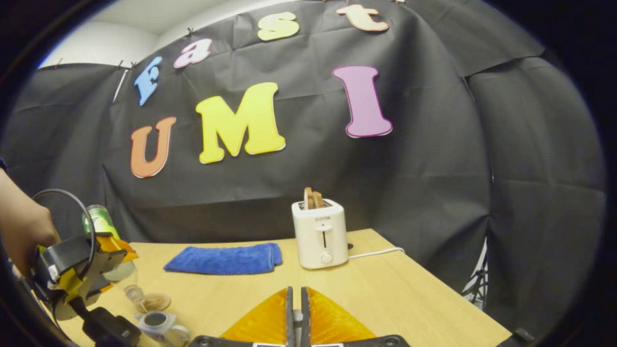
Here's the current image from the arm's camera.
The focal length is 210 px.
camera depth of pixel column 406, row 125: 623 mm
camera depth of pixel column 272, row 128: 718 mm
camera depth of the white toaster at column 322, row 235: 450 mm
